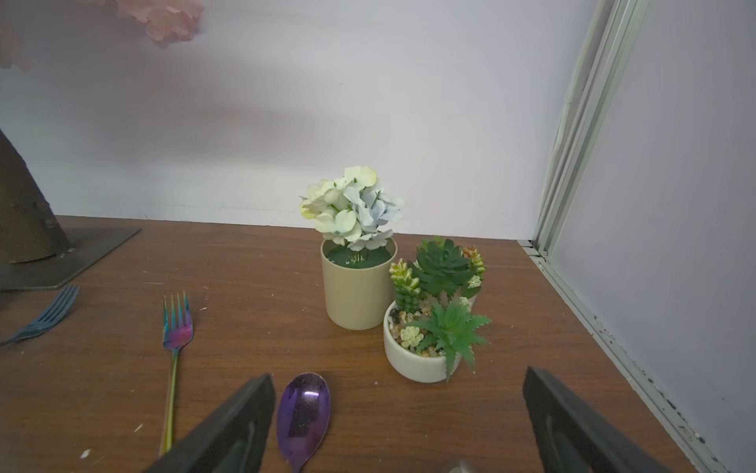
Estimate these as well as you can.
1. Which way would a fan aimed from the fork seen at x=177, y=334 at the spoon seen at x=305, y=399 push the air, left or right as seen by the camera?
right
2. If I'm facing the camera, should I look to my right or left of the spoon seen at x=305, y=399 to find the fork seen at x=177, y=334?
right
